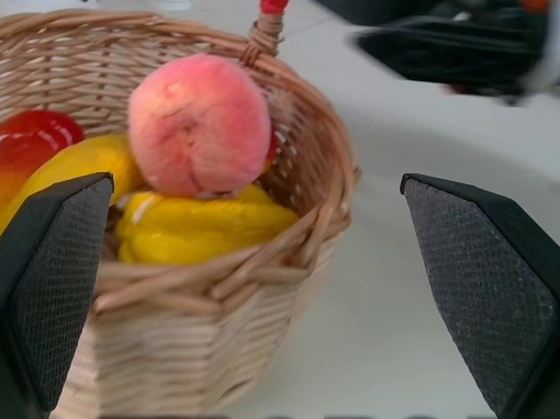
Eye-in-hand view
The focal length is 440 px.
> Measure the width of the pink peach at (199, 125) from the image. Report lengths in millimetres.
Something like 63 mm.
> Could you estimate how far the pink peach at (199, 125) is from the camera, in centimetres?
Looks like 18.1 cm.
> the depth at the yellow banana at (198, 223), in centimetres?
It's about 18.9 cm away.
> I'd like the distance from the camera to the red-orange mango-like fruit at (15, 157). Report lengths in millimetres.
I'd say 209 mm.
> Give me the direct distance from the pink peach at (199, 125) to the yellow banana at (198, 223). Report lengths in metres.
Roughly 0.043 m in a straight line.
